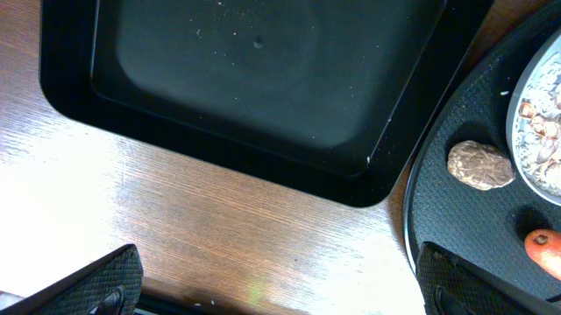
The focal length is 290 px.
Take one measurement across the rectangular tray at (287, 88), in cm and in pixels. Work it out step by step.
Actual span ≈ 27.5 cm
Opposite edges: (51, 103), (438, 103)
Span in pixels = 438 - 51 = 387 px
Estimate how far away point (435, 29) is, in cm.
21.5
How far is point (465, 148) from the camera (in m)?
0.239
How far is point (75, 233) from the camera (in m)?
0.290
